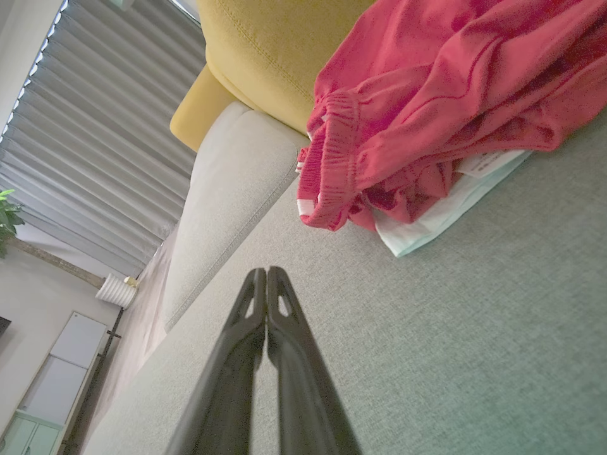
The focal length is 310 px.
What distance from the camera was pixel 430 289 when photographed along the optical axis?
17.5cm

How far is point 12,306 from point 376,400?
3.599 m

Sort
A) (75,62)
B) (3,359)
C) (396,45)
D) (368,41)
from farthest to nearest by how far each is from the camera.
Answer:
(75,62) → (3,359) → (368,41) → (396,45)

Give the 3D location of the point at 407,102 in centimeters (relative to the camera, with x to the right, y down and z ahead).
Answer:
(5.4, -6.5, 17.6)

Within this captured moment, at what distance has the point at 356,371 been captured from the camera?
0.177 metres

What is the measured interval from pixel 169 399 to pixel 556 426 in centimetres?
34.0

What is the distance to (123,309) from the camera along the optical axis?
337.9 centimetres

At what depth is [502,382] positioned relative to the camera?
0.427 feet

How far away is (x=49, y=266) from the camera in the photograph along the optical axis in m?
3.081

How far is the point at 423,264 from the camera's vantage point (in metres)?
0.187

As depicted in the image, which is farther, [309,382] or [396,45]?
[396,45]

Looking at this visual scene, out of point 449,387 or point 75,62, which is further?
point 75,62

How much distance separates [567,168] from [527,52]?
0.057m

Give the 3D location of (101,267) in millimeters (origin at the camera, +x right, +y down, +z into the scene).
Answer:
(-2642, 516, 3743)

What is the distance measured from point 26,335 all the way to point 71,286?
0.823 meters

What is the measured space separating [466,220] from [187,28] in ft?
12.775

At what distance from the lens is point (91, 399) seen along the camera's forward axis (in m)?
2.288

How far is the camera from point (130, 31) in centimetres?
308.8

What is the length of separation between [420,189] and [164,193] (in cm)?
400.7

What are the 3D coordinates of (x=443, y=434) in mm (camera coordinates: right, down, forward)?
(60, 89, 133)

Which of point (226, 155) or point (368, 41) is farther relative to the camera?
point (226, 155)

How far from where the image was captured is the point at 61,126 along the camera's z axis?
3.187 meters

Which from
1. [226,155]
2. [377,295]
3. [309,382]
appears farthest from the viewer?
[226,155]
